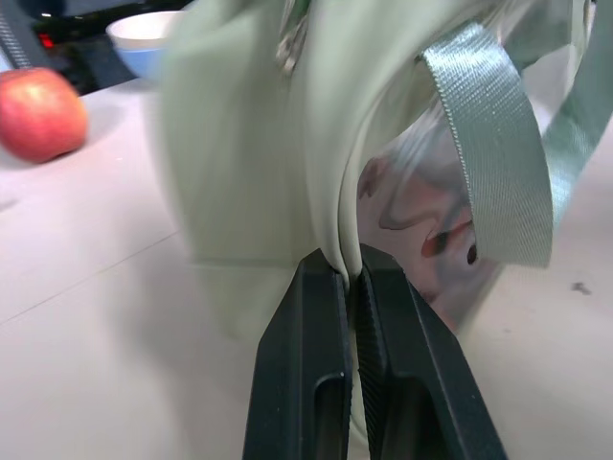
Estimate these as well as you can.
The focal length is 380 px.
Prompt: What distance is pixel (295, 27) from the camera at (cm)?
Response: approx. 9.4 cm

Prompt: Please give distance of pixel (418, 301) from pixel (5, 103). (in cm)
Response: approx. 41.5 cm

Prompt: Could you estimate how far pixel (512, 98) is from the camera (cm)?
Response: approx. 8.2 cm

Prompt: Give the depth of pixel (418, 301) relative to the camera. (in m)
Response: approx. 0.070 m

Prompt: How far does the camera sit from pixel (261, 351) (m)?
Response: approx. 0.065 m

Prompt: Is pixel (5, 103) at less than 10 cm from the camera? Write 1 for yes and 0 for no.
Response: 0

